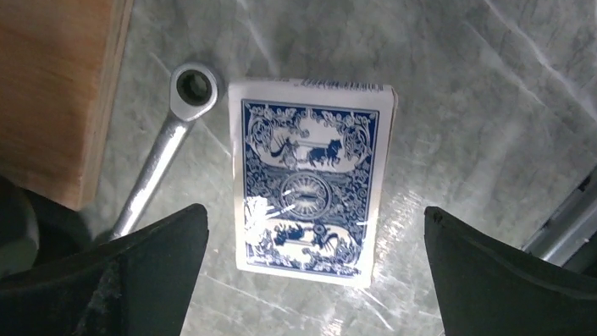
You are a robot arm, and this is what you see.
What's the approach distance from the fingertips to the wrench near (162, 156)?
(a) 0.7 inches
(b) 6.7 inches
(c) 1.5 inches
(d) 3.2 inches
c
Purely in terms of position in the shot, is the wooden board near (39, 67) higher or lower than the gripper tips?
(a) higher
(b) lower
a
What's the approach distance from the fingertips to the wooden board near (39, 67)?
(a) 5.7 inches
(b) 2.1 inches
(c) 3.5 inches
b
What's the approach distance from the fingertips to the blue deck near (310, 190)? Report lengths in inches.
0.5 inches
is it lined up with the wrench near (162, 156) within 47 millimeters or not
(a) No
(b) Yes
a
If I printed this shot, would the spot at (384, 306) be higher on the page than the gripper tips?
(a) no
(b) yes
a
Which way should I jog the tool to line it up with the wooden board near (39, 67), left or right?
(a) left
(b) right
a
